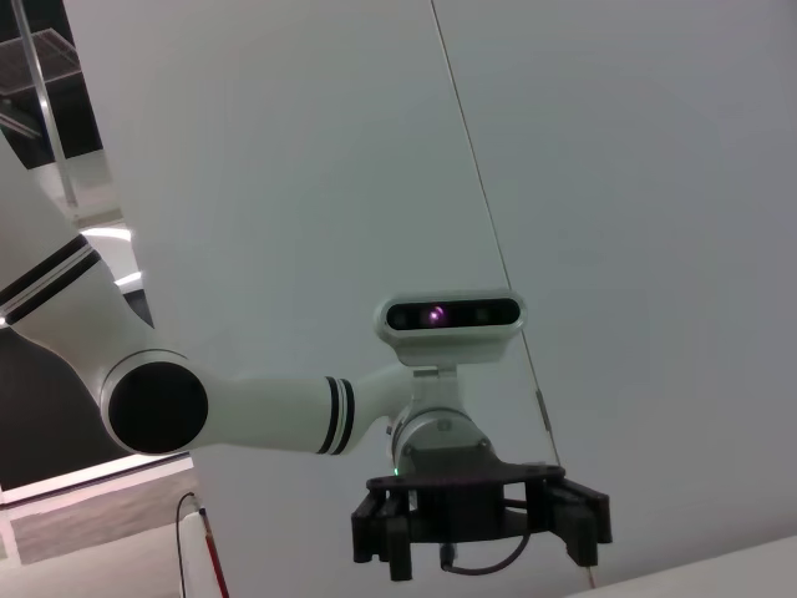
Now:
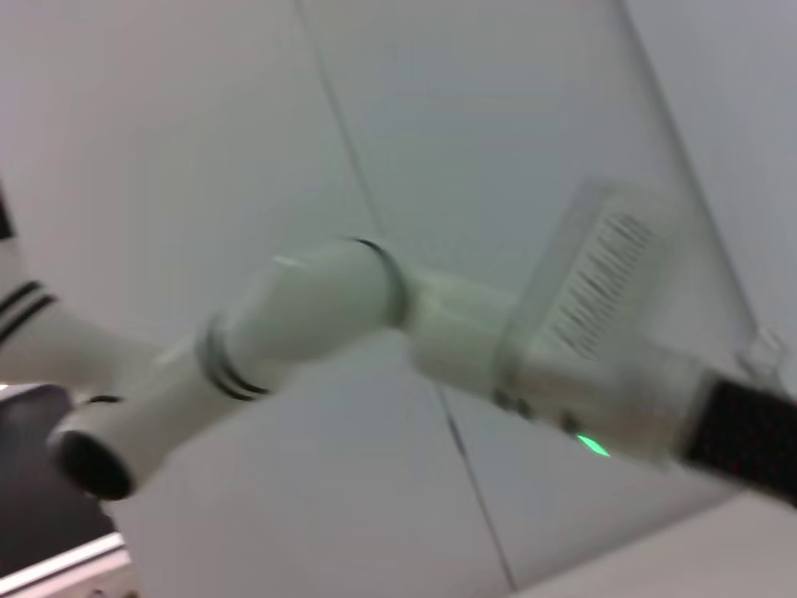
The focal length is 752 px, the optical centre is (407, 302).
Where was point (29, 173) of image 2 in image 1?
[108, 89]
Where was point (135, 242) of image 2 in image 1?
[209, 170]
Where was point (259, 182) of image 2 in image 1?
[342, 114]
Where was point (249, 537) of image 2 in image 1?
[303, 486]
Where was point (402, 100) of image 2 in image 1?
[507, 29]
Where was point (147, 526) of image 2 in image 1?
[203, 463]
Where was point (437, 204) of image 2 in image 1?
[534, 152]
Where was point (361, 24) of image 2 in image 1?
out of view
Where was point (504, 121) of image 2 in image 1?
[622, 60]
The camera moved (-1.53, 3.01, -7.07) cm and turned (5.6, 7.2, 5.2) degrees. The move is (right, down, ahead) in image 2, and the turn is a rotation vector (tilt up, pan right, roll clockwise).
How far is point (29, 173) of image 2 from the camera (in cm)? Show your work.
Match in image 1: (108, 89)
Lens distortion: small
Corrected for the turn = (108, 89) rotated by (-5.6, -7.2, -5.2) degrees = (-16, 189)
Disparity in x = -16 - 29 = -45 px
Pixels from centre = -16 - 407 = -423 px
Depth = (focal length * move right - pixels from centre * move ahead) / disparity = (752 * (-1.53) - (-423) * (-7.07)) / (-45) = (-1150.56 - 2990.61) / (-45) = -4141.17 / (-45) = 92.0 cm
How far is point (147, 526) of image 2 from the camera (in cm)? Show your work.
Match in image 1: (203, 463)
Lens distortion: small
Corrected for the turn = (203, 463) rotated by (-5.6, -7.2, -5.2) degrees = (110, 574)
Disparity in y = 574 - 526 = 48 px
Pixels from centre = 574 - 302 = 272 px
Depth = (focal length * move down - pixels from centre * move ahead) / disparity = (752 * 3.01 - 272 * (-7.07)) / 48 = (2263.52 - (-1923.04)) / 48 = 4186.56 / 48 = 87.2 cm
